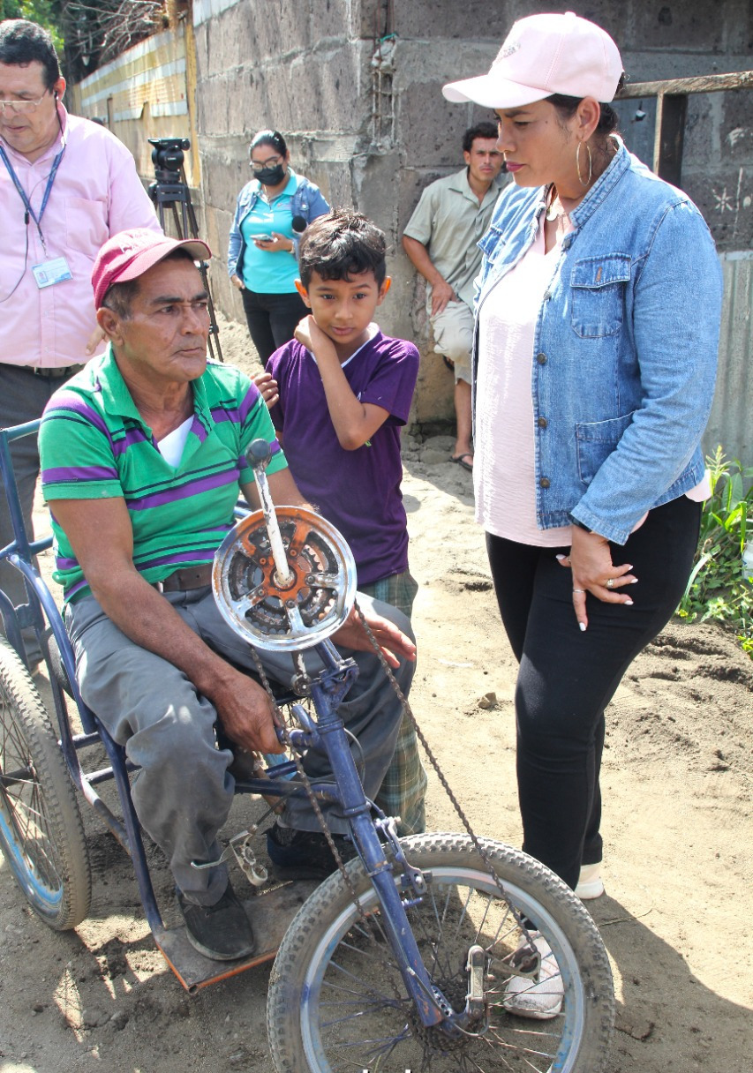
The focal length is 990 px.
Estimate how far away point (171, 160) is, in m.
6.129
